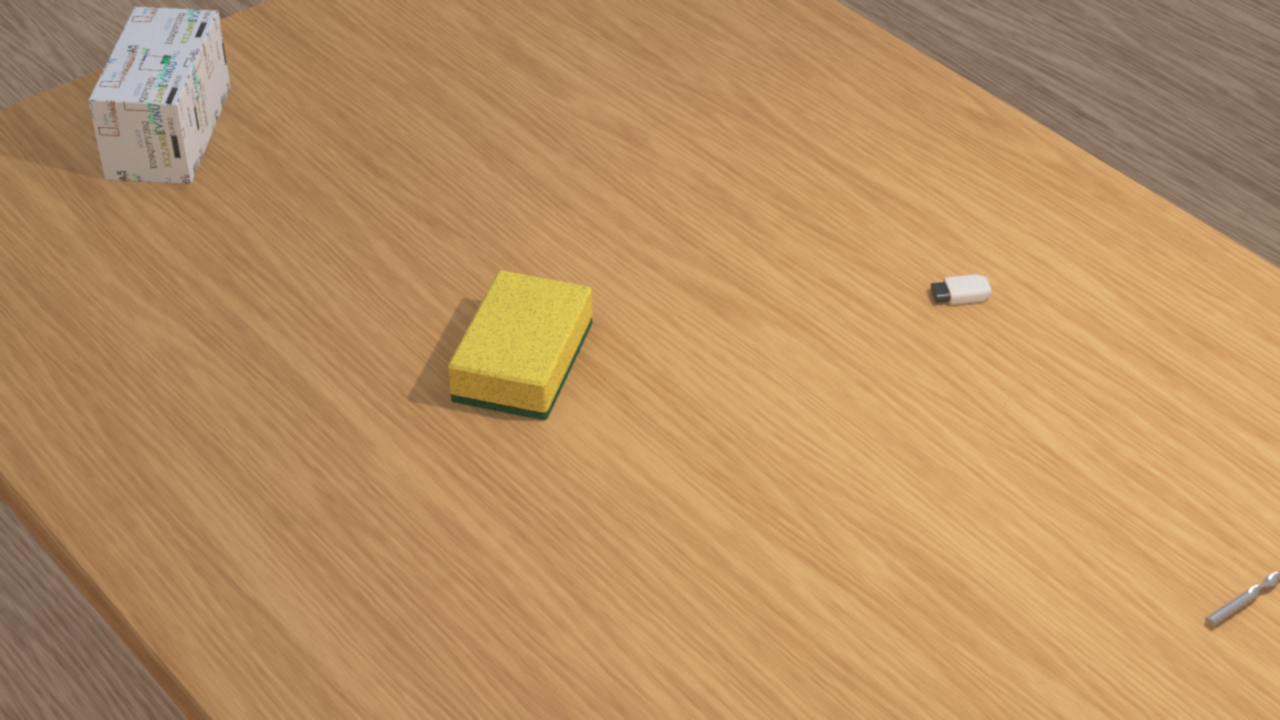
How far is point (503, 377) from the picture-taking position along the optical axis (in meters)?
1.362

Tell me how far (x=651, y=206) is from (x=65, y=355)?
0.423 metres

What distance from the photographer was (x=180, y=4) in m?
2.990

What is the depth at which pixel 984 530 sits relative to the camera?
51.33 inches

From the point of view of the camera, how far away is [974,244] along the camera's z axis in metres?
1.510

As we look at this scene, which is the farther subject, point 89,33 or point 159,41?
point 89,33

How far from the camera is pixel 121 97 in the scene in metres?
1.525

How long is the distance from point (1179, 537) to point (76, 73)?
77.41 inches

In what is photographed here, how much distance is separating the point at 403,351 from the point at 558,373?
116 mm

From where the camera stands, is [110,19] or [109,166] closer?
[109,166]

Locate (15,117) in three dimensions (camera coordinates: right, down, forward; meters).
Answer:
(-0.476, -0.185, 1.630)

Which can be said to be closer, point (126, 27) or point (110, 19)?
point (126, 27)

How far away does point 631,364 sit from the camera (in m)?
1.418

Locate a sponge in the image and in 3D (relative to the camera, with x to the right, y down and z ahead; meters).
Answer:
[521,345], at (-0.077, -0.009, 1.383)

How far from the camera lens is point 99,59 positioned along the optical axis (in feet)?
9.480

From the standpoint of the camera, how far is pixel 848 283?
1.479 meters

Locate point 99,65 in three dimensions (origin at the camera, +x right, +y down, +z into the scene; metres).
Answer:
(-0.727, -0.396, 2.879)

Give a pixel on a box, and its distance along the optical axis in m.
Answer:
[160,95], 1.526 m

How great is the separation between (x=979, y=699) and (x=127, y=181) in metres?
0.747
